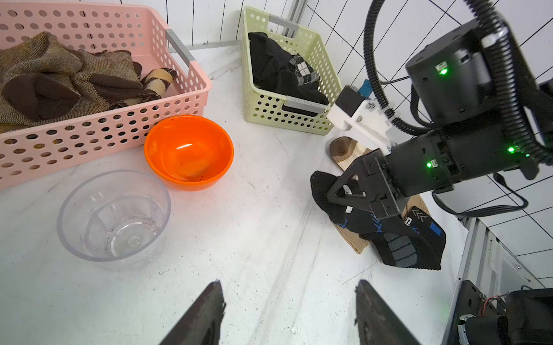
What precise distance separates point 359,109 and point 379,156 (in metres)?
0.056

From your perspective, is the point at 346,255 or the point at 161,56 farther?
the point at 161,56

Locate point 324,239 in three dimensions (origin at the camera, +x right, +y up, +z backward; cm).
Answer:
(7.9, -10.4, -36.4)

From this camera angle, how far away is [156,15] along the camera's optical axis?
0.371 m

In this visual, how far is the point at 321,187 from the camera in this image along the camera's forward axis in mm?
325

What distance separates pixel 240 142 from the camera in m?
0.400

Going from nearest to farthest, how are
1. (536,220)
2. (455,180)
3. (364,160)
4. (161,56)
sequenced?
(455,180) → (364,160) → (161,56) → (536,220)

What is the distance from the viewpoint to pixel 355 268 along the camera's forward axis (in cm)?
35.9

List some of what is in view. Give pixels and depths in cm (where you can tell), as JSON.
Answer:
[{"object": "clear bowl", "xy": [114, 215]}, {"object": "striped brown sock", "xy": [343, 152], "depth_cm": 47.1}]

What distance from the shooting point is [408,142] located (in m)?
0.228

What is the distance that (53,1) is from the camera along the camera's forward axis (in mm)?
309

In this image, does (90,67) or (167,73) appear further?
(167,73)

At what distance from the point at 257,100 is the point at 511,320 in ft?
1.579

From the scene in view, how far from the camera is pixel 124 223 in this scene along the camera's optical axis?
267mm

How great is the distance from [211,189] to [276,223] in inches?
4.41

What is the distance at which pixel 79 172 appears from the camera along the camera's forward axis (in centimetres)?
28.5

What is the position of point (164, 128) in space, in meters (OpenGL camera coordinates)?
(-0.154, 0.057, -0.306)

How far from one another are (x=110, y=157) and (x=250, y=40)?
0.337 metres
